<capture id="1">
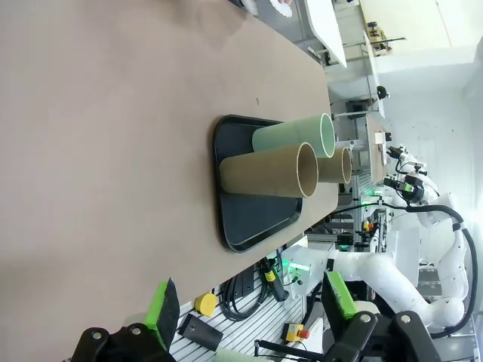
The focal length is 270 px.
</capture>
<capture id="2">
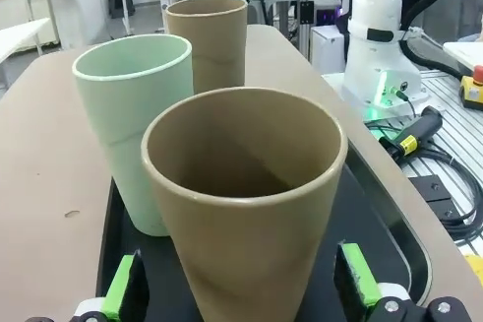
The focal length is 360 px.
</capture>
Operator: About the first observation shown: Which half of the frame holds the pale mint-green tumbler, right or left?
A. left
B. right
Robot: B
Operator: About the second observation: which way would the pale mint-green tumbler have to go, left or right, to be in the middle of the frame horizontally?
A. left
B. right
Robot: B
